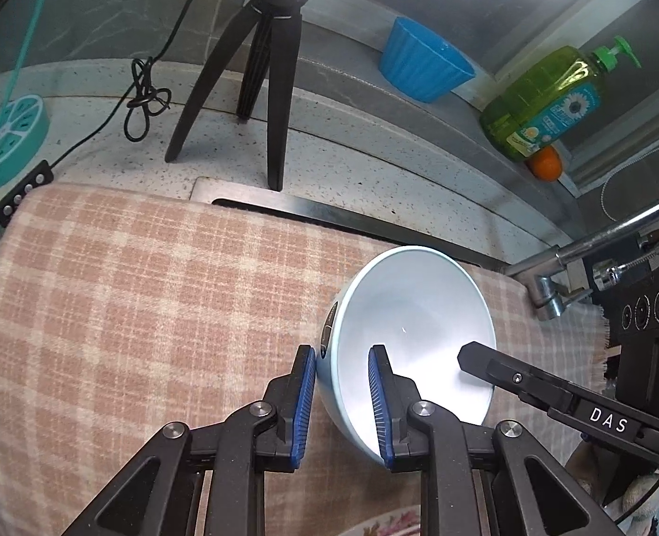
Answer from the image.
Of the surface at 299,404 and the surface at 227,338, nearest the camera position is the surface at 299,404.
Subtracting the depth of the surface at 495,372 from that of the surface at 190,331 gives 2.9 centimeters.
Seen from the camera, the surface at 343,478 lies at a depth of 16.0 centimeters.
Out of the surface at 413,168 and the surface at 260,458, closest to the camera is the surface at 260,458.
The Euclidean distance from the surface at 190,331 to the surface at 495,372 measures 17.9 centimeters.
